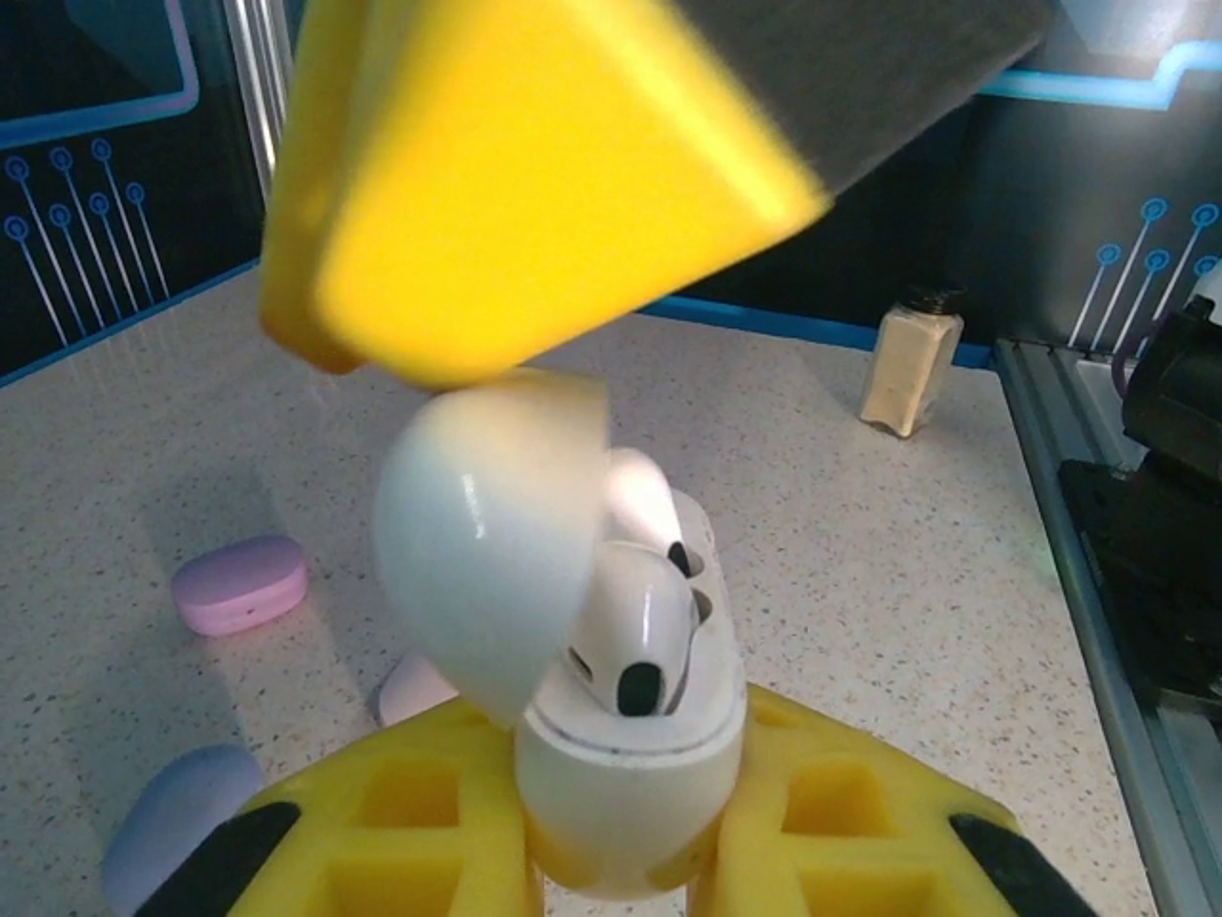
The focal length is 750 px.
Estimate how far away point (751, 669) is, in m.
0.345
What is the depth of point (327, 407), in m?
0.522
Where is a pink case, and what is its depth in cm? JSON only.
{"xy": [235, 587], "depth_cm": 33.9}
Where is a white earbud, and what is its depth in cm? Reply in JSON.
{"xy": [631, 644], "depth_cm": 5.7}
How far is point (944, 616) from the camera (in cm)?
37.9
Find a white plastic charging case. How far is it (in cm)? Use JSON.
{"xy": [489, 516], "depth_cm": 5.3}
